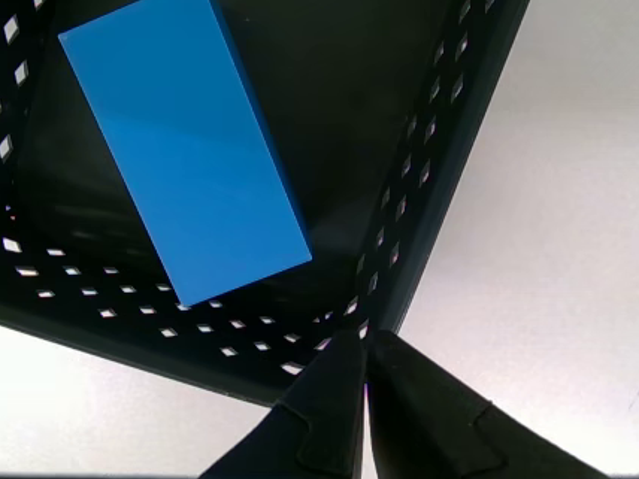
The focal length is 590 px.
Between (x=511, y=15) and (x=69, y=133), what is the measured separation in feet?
0.455

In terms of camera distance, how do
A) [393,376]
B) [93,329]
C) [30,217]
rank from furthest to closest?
[30,217]
[93,329]
[393,376]

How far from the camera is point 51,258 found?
0.179m

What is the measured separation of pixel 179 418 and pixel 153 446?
0.018 metres

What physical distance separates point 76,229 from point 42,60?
2.16 inches

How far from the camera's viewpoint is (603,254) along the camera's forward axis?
0.680ft

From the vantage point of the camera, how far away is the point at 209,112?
0.143m

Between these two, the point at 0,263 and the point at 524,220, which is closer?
the point at 0,263

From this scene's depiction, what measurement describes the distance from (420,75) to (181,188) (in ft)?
0.287

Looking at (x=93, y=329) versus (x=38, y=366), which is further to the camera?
(x=38, y=366)

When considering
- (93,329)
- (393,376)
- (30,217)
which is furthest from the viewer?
(30,217)

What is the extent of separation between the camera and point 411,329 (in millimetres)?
216

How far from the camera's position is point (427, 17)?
0.601 feet

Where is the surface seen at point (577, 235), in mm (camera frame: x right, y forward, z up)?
(90, 205, 1)

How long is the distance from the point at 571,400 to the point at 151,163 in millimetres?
179

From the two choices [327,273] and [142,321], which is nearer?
[142,321]

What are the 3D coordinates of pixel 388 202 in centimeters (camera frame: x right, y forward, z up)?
(2.1, 18.0, 1.1)

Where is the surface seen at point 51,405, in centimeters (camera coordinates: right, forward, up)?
(-10.7, 22.7, -6.6)

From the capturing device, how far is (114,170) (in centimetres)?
19.4

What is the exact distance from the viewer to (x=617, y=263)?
208mm

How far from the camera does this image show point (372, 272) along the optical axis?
0.176 m

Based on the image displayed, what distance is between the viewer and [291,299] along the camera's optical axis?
20.4 centimetres
